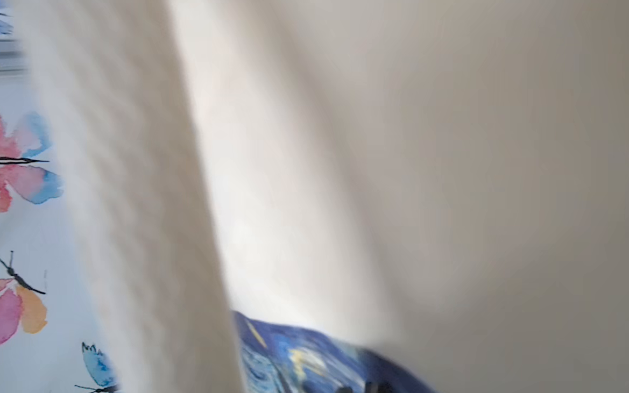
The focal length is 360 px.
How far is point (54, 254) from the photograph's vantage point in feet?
1.823

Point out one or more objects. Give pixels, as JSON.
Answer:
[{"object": "strap", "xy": [124, 161]}]

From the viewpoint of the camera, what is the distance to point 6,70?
532 mm

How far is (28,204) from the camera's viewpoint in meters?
0.545

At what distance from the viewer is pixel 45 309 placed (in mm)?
548
